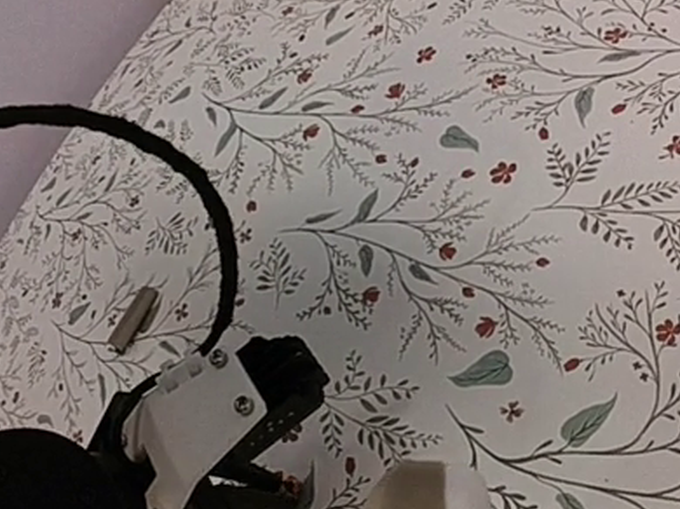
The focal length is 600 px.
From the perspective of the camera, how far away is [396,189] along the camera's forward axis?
388 millimetres

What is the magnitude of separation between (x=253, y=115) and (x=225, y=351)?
0.330 m

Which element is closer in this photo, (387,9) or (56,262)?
(387,9)

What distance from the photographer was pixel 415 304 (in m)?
0.338

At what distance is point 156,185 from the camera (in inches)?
21.51

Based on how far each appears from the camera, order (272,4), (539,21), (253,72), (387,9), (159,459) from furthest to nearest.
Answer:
(272,4) → (253,72) → (387,9) → (539,21) → (159,459)

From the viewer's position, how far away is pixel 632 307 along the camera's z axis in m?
0.271

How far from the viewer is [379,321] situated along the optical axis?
0.345 metres

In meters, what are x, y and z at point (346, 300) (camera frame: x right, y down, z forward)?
(0.004, 0.028, 0.365)

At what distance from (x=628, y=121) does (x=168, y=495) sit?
12.42 inches

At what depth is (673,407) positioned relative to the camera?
0.238 meters

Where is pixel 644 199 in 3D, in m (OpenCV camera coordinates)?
(0.165, -0.030, 0.294)

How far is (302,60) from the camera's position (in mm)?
522

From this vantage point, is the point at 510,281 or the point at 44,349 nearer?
the point at 510,281

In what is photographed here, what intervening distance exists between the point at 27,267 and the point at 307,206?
392mm

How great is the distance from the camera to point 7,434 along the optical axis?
134 mm

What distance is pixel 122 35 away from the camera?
2.645ft

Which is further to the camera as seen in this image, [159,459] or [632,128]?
[632,128]

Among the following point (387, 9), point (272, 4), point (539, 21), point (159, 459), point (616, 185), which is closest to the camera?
point (159, 459)

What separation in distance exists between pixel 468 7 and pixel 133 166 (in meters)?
0.363

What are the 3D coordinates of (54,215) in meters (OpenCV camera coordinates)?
(-0.331, -0.045, 0.637)

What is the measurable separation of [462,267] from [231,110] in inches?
11.93

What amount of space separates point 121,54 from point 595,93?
2.312ft
